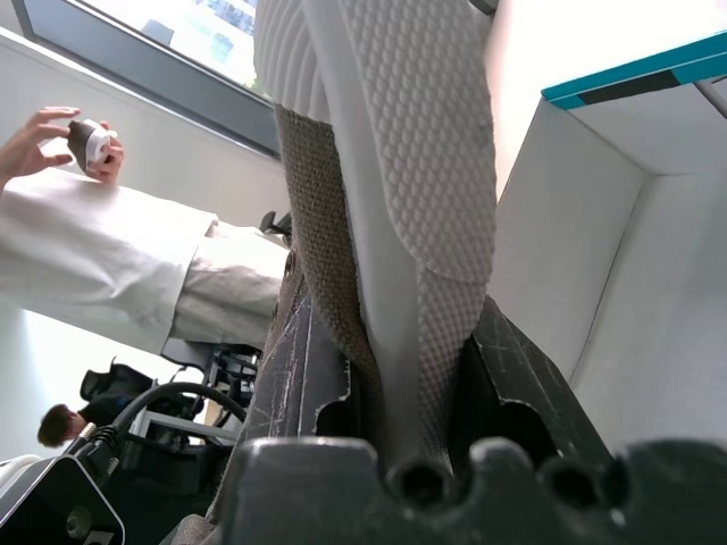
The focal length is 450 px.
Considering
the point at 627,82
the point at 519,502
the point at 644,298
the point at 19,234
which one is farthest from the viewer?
the point at 19,234

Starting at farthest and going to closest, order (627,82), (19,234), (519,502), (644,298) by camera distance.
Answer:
(19,234) → (644,298) → (627,82) → (519,502)

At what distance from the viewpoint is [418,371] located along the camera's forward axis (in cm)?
6.4

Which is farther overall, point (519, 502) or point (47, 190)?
point (47, 190)

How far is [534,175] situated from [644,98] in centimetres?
5.9

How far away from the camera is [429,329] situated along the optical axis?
62mm

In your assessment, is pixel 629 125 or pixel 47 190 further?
pixel 47 190

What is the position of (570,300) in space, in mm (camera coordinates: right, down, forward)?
(123, 16, 257)

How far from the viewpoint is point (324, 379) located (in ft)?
0.197

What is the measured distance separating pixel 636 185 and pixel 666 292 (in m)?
0.069

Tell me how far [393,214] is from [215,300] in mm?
945

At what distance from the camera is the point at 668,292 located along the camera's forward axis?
233mm

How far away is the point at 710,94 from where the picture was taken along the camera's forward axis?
174mm

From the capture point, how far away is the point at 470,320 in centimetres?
6.4

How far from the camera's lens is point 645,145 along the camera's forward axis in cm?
23.5

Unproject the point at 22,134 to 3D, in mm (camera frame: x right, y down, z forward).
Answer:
(-658, -270, 867)

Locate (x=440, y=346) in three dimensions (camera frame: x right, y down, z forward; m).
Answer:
(0.012, 0.011, 0.063)

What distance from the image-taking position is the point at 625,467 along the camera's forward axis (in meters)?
0.058

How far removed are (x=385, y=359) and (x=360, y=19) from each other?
0.148ft

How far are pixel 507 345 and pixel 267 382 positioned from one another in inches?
1.38

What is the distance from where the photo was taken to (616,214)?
26.1cm

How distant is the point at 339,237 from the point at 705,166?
0.254 m
